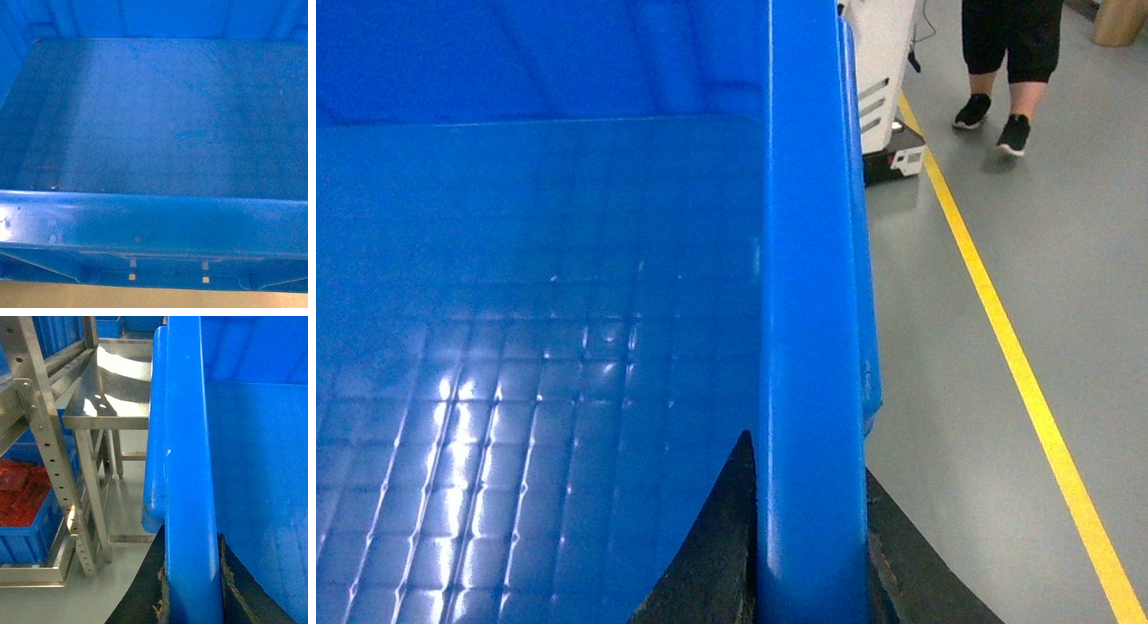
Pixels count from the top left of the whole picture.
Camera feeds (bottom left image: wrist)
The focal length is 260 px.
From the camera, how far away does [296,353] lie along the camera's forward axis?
0.276 metres

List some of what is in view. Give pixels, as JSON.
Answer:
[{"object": "steel bench", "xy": [114, 394]}]

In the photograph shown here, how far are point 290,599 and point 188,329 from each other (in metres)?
0.212

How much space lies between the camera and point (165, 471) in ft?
0.275

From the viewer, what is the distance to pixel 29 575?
800 mm

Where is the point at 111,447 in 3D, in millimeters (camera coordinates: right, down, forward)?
(-230, -125, 1443)

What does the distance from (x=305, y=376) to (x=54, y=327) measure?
767mm

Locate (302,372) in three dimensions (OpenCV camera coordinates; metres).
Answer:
(0.174, -0.114, 0.299)

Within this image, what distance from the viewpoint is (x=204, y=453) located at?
0.282 ft

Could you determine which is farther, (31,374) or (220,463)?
(31,374)

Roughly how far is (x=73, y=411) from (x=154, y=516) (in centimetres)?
64.7

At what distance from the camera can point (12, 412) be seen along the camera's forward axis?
0.519 m

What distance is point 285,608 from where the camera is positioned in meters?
0.196

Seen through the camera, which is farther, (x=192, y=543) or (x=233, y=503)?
(x=233, y=503)

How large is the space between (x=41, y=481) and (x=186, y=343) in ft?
3.333

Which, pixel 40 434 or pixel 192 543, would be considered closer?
pixel 192 543

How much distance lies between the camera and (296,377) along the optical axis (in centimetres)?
30.4

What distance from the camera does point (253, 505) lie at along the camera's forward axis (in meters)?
0.242
